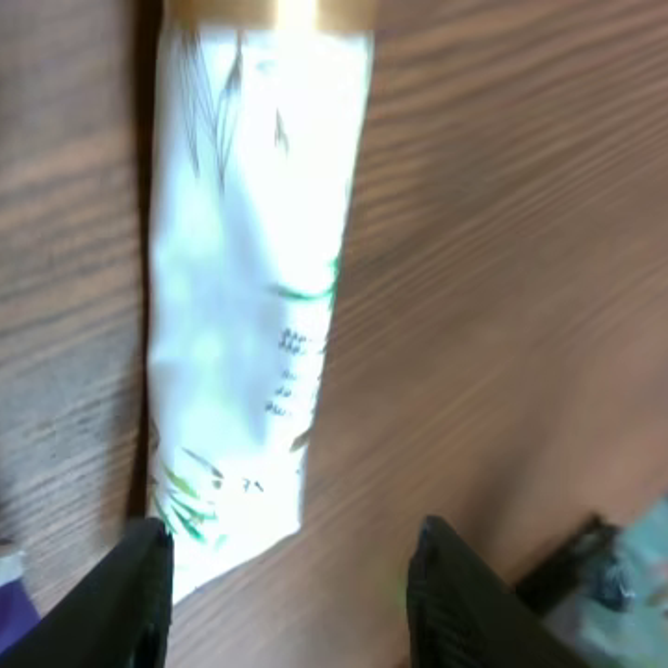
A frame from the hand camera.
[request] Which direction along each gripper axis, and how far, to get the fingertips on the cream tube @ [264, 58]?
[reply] Left: 0.3 cm, then up: 6.9 cm, then forward: 6.6 cm
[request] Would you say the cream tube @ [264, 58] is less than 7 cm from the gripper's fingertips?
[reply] No
